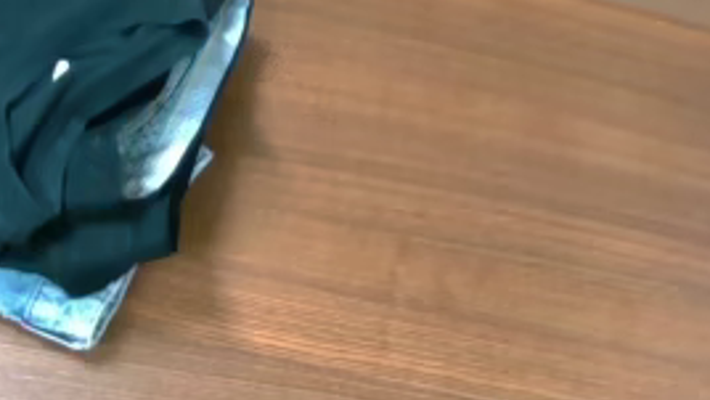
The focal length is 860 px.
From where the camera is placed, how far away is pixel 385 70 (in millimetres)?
664

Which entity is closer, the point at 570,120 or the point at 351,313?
the point at 351,313

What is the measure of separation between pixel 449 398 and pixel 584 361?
0.331ft

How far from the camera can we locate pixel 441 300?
57.5 cm

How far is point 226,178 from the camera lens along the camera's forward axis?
0.59m

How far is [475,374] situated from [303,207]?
15.8 centimetres

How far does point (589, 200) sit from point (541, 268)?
7.6 cm

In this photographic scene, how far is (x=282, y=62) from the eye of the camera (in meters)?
0.65

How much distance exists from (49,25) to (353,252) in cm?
24.0

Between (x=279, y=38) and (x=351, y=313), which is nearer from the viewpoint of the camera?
(x=351, y=313)

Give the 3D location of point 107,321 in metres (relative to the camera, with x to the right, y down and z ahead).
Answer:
(-0.143, 0.070, 0.494)

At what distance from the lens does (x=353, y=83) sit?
651mm

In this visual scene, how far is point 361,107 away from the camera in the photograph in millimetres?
641

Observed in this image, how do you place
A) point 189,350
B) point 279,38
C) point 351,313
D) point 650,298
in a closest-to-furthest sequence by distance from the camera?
point 189,350, point 351,313, point 650,298, point 279,38

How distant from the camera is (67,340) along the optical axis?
1.579 feet

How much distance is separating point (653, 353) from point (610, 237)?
8.9 centimetres

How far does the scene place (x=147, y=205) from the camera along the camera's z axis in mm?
461

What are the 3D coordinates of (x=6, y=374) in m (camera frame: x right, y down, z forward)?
(-0.199, 0.100, 0.490)

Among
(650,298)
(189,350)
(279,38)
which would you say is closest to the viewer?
(189,350)

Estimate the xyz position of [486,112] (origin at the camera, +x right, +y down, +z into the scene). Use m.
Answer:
(0.101, -0.068, 0.665)

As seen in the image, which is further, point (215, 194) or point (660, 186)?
point (660, 186)

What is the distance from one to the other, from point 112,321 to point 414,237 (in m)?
0.21

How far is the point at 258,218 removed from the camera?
576mm
